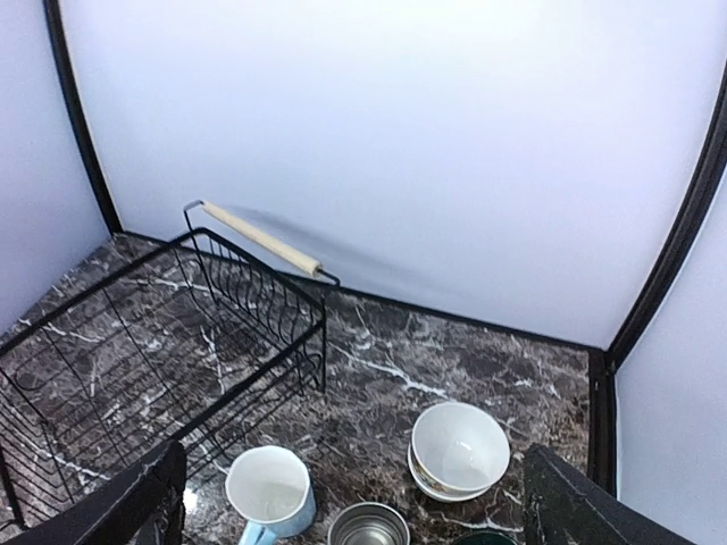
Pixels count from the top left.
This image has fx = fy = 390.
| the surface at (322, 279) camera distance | 73.6 cm |
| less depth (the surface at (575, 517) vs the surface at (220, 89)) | The surface at (575, 517) |
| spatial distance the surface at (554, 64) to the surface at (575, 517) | 48.2 cm |
